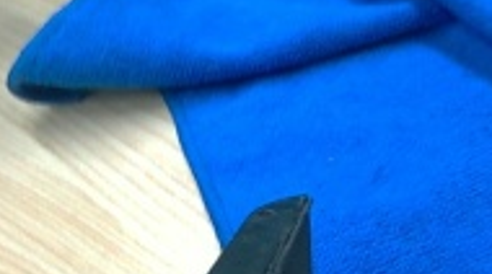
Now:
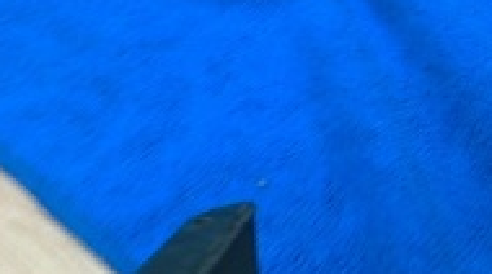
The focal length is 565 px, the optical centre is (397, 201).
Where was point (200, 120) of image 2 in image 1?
out of view
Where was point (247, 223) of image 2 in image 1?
on the gripper
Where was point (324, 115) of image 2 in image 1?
out of view
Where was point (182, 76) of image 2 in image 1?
out of view
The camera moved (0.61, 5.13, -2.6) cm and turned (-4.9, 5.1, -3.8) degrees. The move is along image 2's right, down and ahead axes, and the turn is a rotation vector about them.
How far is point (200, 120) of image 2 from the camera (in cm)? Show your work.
Same point in image 1: out of view, so can't triangulate
Depth ≈ 18.6 cm
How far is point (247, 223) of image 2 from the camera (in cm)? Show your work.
Same point in image 1: it moves with the camera, so can't triangulate
Depth ≈ 9.1 cm
